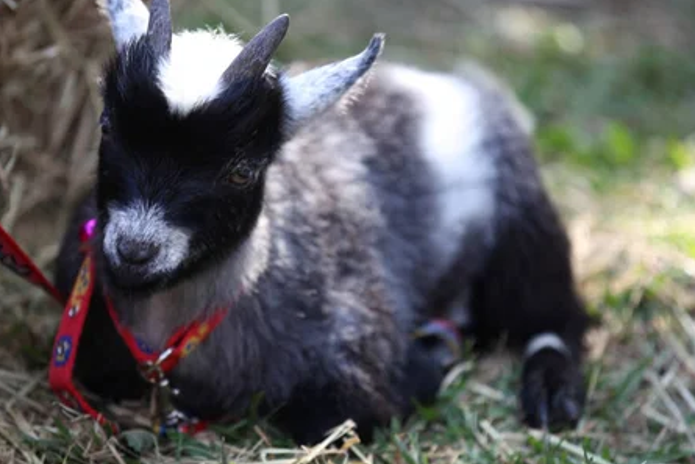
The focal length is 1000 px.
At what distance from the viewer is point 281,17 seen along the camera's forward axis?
2.97 meters

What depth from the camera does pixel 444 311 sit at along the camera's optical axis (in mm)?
4575

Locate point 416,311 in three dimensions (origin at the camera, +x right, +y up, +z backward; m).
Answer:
(0.29, -0.33, -4.19)

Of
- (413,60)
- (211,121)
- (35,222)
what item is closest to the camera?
(211,121)

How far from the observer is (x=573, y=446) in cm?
360

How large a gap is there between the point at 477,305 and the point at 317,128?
1.19 meters

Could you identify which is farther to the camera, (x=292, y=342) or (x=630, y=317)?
(x=630, y=317)

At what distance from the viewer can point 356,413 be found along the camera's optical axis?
11.7 feet

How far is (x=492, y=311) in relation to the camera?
178 inches

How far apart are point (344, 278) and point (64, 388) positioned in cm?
109

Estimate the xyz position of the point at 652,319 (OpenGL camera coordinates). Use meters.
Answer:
(1.37, -0.39, -4.49)

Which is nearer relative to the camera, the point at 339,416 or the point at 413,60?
the point at 339,416

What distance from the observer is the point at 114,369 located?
3551mm

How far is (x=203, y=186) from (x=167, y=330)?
682mm

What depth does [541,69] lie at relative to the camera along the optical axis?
6654 millimetres

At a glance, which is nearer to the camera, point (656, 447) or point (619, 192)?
point (656, 447)

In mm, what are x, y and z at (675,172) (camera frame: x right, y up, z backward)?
(1862, 337, -5671)

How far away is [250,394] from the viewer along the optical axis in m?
3.51

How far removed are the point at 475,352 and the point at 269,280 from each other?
1.31 meters

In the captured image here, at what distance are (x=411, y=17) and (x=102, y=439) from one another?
4879 millimetres

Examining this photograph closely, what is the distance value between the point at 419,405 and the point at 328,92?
4.28 ft

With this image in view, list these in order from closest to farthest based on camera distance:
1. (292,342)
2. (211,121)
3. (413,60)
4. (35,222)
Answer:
1. (211,121)
2. (292,342)
3. (35,222)
4. (413,60)

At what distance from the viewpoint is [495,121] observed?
15.0 ft
